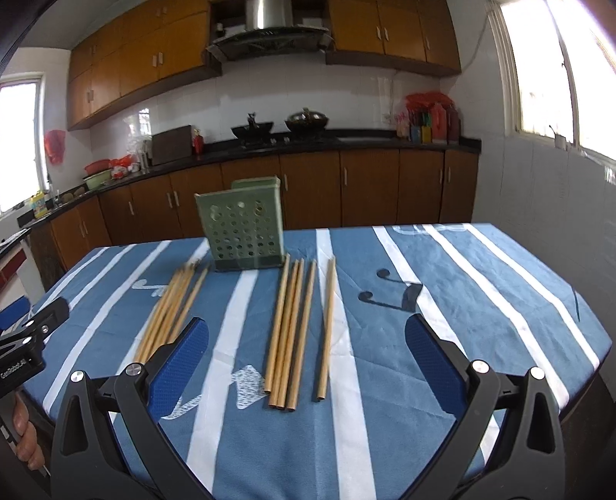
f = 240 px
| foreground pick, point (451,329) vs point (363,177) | point (451,329) |
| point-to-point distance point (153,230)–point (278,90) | 1.49 meters |
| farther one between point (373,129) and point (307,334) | point (373,129) |
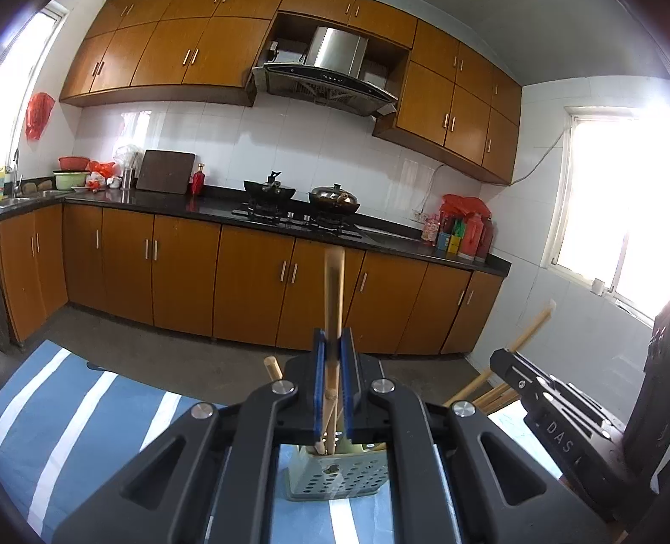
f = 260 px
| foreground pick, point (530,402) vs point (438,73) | point (530,402) |
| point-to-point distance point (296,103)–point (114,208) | 1.35 meters |
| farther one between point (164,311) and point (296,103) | point (296,103) |
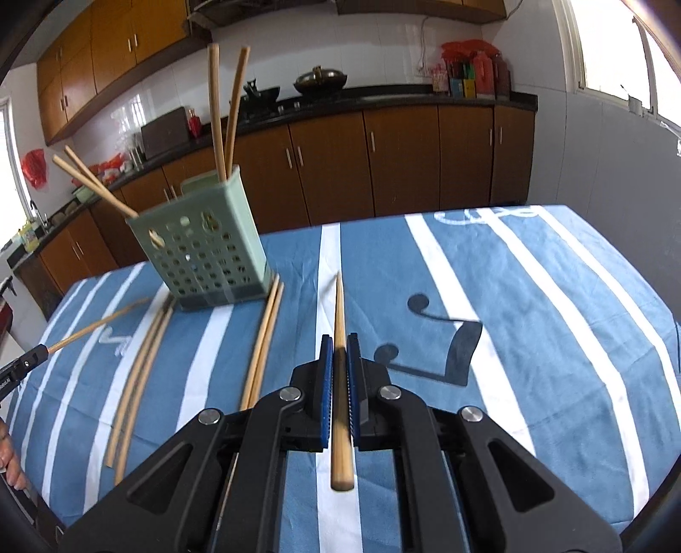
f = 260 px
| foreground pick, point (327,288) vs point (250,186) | point (327,288) |
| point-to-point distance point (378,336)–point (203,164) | 1.39 meters |
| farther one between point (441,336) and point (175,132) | point (175,132) |
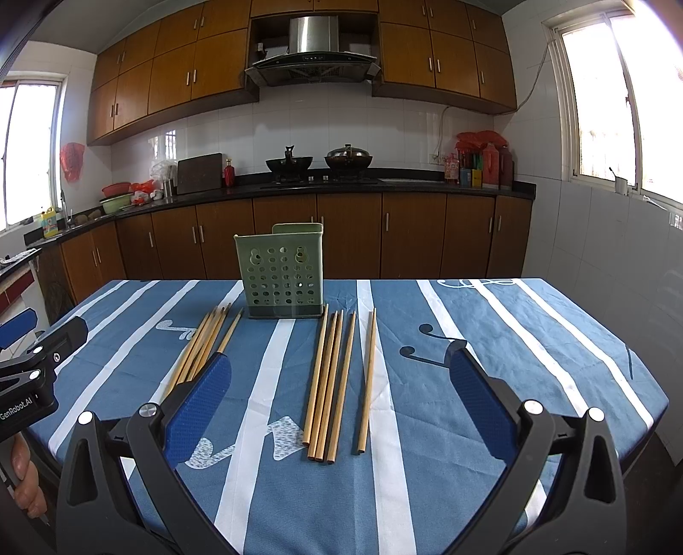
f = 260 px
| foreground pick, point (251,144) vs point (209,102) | point (209,102) |
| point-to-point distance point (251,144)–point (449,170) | 1.58 meters |
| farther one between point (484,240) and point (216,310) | point (484,240) |
